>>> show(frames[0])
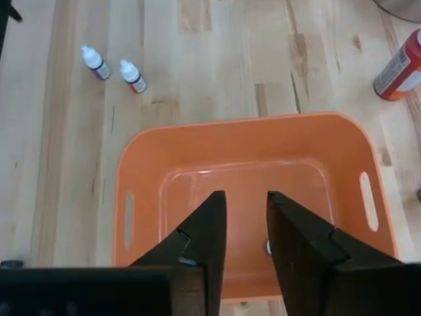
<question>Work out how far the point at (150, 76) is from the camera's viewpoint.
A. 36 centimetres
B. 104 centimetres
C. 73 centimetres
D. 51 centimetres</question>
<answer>A</answer>
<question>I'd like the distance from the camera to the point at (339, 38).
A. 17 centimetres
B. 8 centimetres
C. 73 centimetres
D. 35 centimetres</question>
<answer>D</answer>
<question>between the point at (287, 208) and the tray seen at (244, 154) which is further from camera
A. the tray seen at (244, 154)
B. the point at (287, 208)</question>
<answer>A</answer>
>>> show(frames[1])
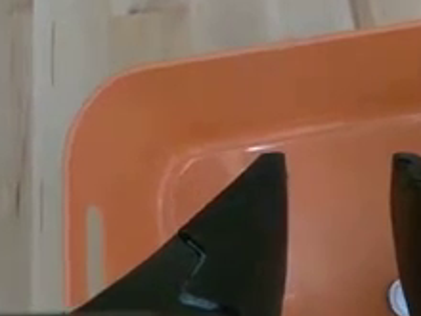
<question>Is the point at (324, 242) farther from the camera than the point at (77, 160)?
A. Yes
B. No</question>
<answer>A</answer>
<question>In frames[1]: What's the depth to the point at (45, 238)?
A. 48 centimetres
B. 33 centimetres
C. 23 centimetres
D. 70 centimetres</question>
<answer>B</answer>
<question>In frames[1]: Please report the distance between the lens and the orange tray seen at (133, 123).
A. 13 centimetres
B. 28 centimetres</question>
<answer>B</answer>
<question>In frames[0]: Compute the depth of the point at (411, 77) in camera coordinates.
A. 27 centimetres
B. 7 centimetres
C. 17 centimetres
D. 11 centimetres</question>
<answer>A</answer>
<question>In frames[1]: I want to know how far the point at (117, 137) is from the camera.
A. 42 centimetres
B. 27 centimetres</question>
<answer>B</answer>
